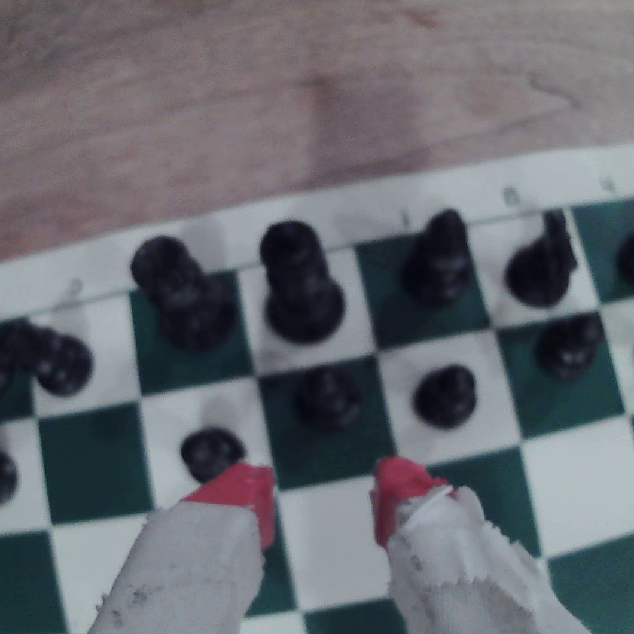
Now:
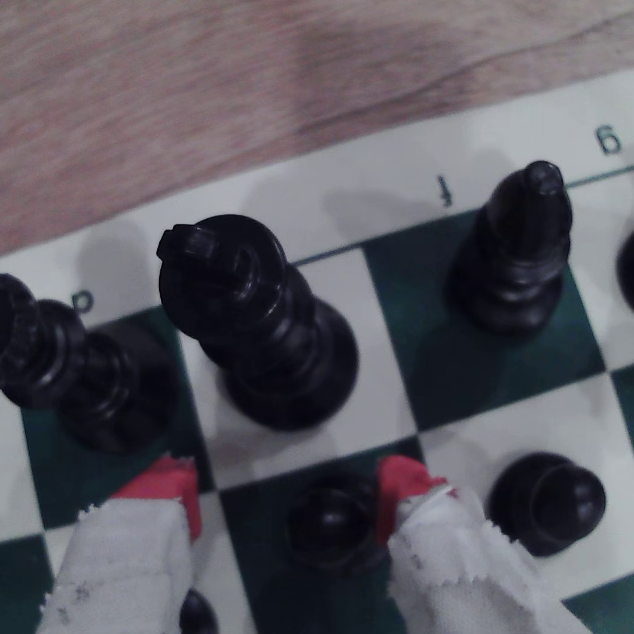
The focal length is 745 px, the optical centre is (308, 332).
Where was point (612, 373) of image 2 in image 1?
[496, 330]
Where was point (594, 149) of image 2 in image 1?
[500, 201]
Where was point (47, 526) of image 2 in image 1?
[144, 395]
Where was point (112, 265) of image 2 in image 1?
[202, 242]
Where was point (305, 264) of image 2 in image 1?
hidden
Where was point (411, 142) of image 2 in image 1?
[389, 188]
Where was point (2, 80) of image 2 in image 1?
[123, 113]
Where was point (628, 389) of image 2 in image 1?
[505, 340]
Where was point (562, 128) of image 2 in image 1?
[482, 187]
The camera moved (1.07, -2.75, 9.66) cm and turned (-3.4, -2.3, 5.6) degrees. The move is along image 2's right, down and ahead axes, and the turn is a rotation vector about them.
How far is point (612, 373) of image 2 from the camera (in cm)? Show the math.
In image 1: (496, 330)
Lens distortion: too large to triangulate
Depth by eye ≈ 12.6 cm
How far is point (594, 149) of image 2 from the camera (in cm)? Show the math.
In image 1: (500, 201)
Lens distortion: too large to triangulate
Depth by eye ≈ 13.8 cm
